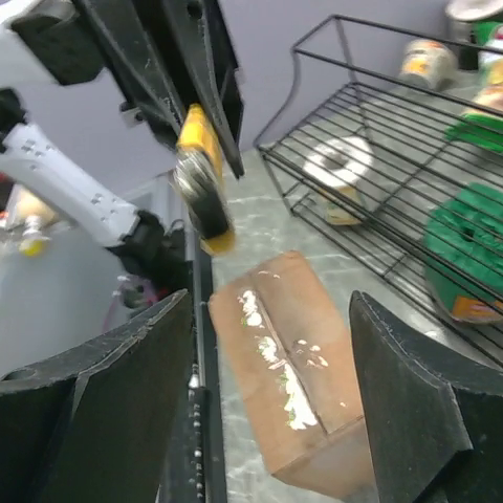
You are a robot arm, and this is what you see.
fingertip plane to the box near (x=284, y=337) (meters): 0.079
